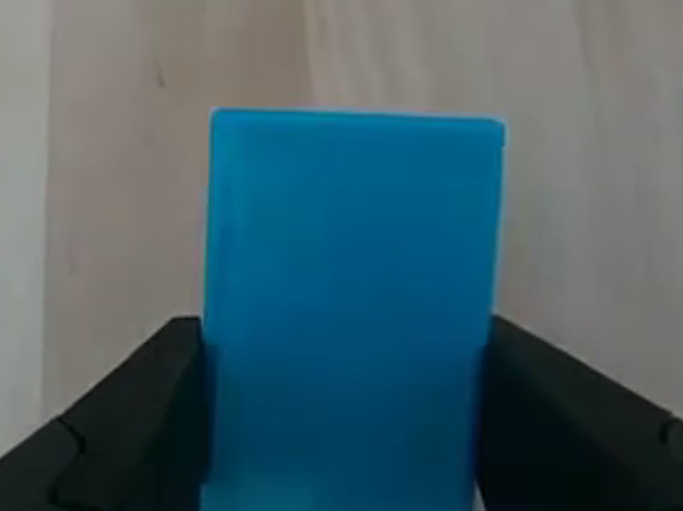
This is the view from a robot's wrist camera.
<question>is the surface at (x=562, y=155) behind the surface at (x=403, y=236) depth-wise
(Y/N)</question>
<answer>Y</answer>
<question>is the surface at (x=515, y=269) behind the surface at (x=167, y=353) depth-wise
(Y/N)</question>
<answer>Y</answer>
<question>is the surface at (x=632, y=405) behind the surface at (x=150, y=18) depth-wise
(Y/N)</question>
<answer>N</answer>
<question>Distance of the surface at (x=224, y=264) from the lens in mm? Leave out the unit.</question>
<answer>95</answer>
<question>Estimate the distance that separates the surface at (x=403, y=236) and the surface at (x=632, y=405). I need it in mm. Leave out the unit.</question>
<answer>29</answer>
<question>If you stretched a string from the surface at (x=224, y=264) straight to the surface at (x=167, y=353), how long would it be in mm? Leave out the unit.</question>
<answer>12</answer>
